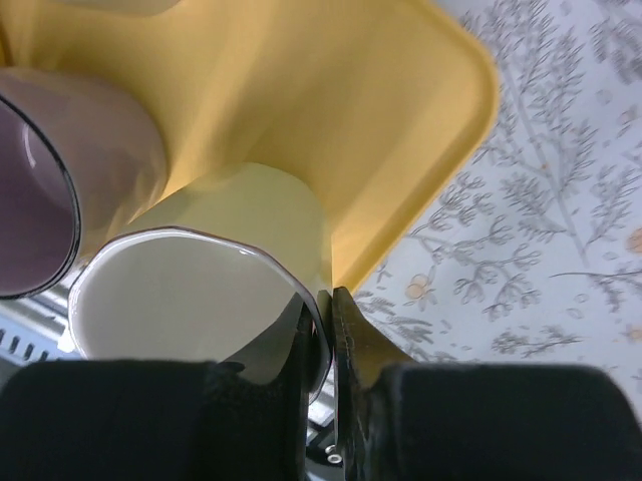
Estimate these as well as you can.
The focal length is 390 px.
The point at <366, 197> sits 8.6 inches from the camera.
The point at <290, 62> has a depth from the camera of 7.6 inches.
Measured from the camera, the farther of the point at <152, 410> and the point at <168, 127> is the point at <168, 127>.
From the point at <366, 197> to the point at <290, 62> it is 3.2 inches.
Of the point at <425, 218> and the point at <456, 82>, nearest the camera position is the point at <456, 82>.
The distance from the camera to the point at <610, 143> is 7.9 inches.
